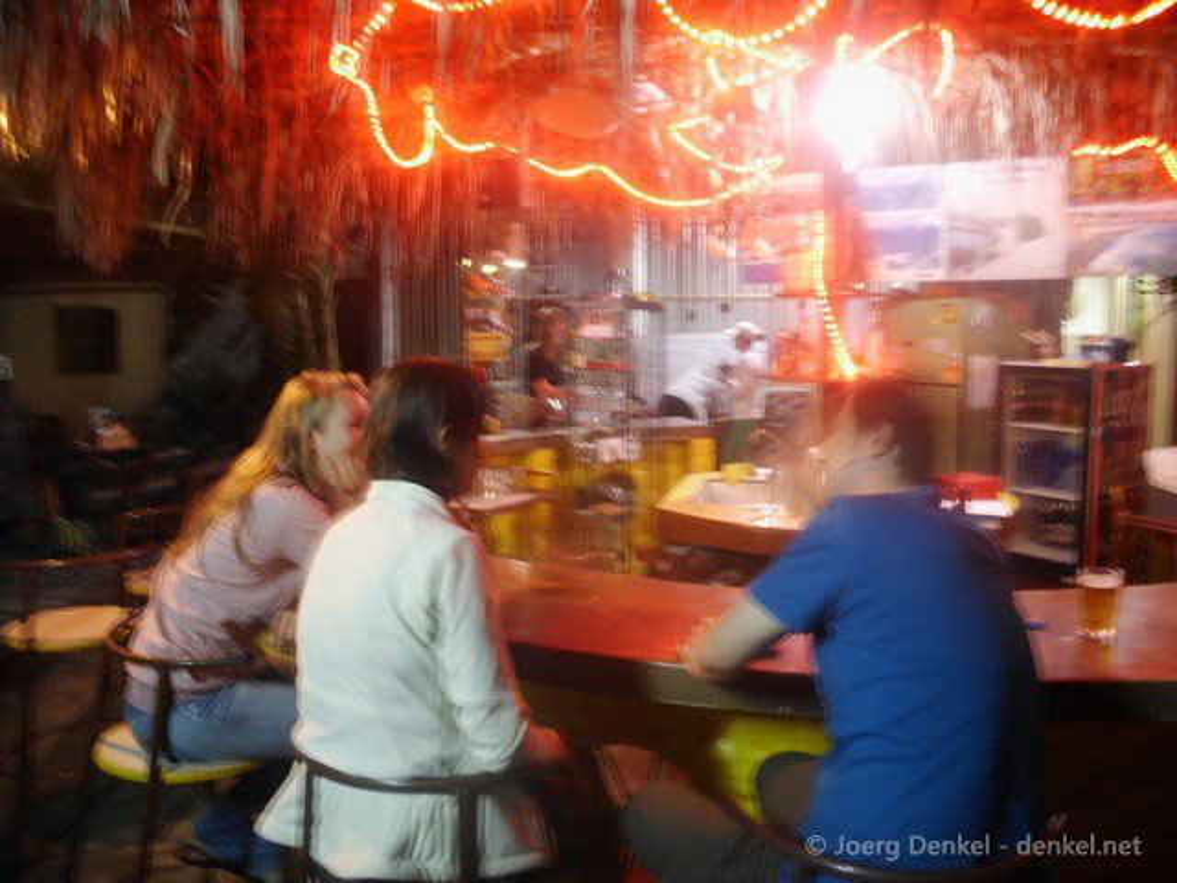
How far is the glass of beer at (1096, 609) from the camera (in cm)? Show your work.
Endpoints: (1100, 567), (1100, 641)
Real size: about 15.4 cm
Size in the image = 641 - 567 = 74 px
Focal length: about 950 px
Distance = focal length * real size / size in the image = 950 * 15.4 / 74 = 197.7 cm
